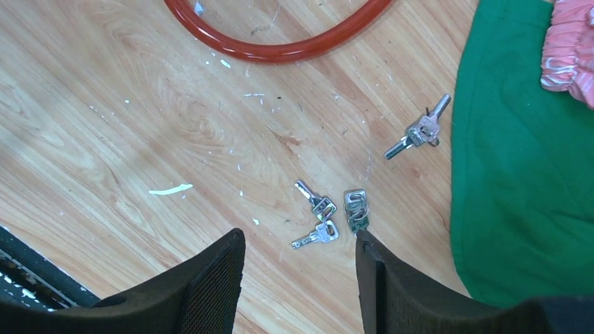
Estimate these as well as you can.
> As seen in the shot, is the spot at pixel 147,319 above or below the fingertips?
Below.
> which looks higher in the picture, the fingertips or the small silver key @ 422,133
The small silver key @ 422,133.
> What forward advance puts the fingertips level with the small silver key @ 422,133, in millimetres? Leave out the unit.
140
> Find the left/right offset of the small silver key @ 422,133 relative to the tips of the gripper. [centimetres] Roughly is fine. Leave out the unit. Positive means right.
9
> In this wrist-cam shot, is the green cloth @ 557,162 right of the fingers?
Yes.
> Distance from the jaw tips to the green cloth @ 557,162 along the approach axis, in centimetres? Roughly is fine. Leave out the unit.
14
